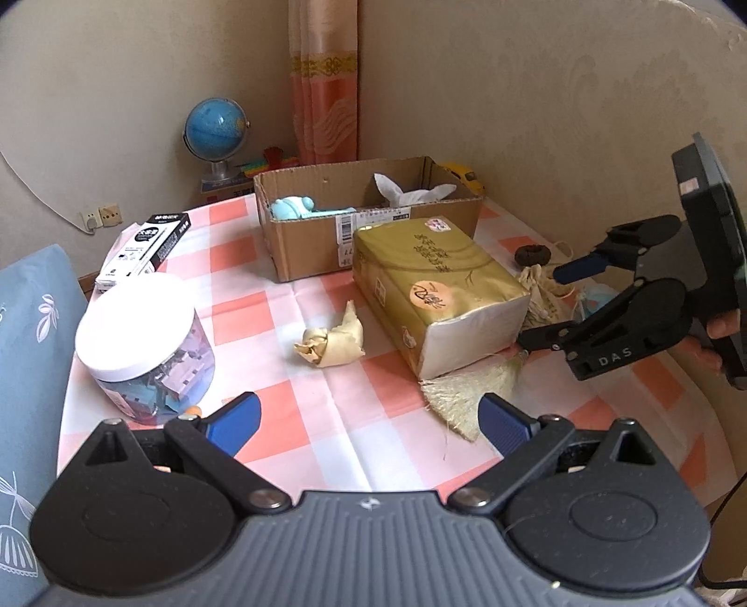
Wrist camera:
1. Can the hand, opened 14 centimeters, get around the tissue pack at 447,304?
yes
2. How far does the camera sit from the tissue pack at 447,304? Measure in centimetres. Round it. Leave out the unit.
23
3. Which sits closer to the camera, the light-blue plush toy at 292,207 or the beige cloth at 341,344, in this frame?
beige cloth
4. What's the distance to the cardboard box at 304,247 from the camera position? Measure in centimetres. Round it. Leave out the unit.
32
